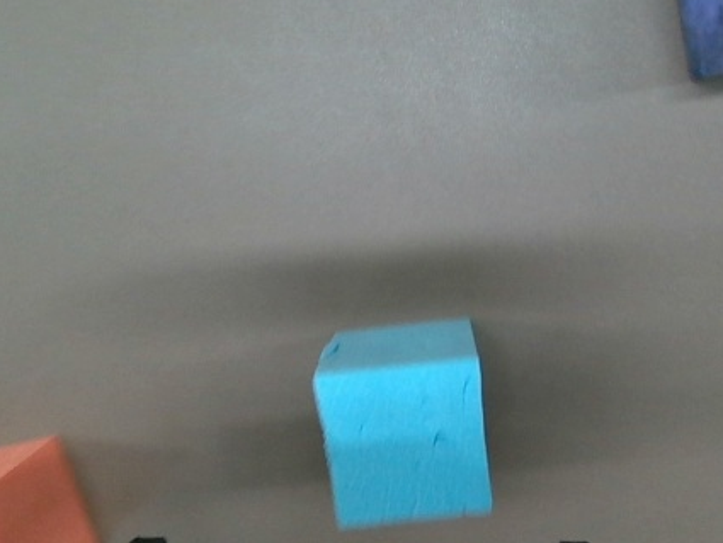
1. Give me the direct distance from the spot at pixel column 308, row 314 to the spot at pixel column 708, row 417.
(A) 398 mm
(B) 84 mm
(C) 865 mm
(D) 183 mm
D
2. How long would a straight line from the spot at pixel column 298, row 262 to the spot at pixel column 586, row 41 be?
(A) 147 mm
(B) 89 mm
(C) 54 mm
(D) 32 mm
A
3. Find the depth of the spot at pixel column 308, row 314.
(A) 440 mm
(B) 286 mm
B
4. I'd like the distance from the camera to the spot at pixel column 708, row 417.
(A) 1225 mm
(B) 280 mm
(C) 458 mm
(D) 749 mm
B
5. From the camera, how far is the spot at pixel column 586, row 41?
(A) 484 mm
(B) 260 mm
B
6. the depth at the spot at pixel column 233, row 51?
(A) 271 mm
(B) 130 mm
A
